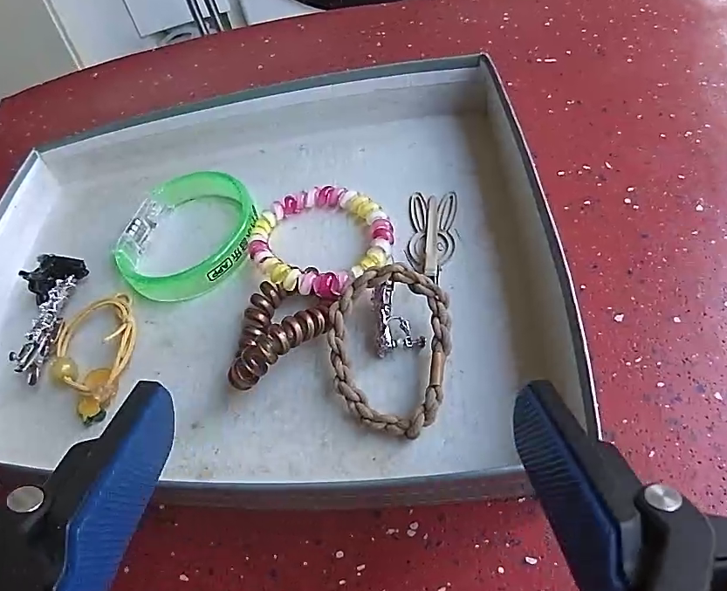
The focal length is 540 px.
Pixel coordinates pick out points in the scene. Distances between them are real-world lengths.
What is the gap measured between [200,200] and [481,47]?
205 mm

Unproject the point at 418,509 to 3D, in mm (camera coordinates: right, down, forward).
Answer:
(19, 71, 169)

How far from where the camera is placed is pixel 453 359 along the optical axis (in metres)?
0.195

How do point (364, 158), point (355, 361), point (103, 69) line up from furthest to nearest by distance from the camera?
point (103, 69) > point (364, 158) > point (355, 361)

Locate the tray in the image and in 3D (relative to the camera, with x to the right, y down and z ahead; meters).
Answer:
(487, 236), at (0.053, -0.025, 0.225)

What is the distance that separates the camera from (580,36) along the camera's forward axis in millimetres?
310

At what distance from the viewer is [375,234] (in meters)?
0.224

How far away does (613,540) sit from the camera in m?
0.066

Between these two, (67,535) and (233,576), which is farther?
(233,576)

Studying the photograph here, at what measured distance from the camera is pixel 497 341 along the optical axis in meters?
0.196

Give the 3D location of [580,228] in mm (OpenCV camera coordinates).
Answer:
(96, -28, 223)

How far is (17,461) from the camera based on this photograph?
7.88 inches

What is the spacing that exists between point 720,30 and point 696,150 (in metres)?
0.154

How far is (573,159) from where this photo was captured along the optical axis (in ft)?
0.810

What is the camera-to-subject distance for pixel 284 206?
9.76 inches

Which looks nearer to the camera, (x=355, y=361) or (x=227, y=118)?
(x=355, y=361)

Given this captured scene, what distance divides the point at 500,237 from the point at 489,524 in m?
0.118

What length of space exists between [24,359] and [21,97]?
366mm
